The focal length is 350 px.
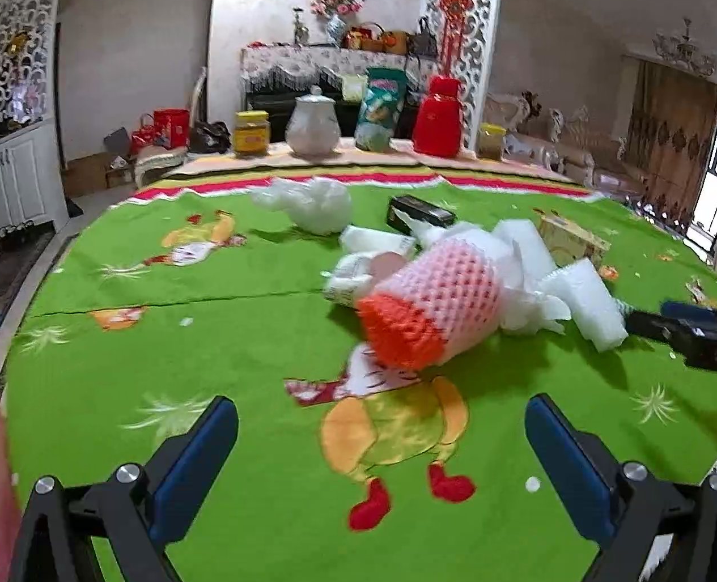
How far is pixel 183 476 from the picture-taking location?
0.072m

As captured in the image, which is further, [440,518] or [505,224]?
[505,224]

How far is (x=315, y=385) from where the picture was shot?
0.759ft

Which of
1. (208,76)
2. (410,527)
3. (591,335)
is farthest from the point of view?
(208,76)

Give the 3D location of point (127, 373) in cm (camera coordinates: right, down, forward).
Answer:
(-17.7, 6.0, 21.8)

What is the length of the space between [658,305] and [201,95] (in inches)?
114.75

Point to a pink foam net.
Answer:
(429, 292)

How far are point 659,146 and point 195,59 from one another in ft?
19.468

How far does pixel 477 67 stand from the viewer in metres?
2.080

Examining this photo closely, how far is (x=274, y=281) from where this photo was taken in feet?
1.086

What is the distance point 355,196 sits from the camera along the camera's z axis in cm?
55.6

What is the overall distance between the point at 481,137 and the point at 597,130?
4.309 m

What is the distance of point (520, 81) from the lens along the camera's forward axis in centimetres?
306.0

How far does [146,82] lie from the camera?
266.2cm

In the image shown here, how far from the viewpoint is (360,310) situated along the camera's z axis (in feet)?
0.791

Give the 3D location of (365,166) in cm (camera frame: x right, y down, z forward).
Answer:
(1.4, -27.3, 73.4)

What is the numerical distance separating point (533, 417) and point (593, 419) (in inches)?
6.49

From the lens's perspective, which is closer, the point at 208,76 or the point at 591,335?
the point at 591,335
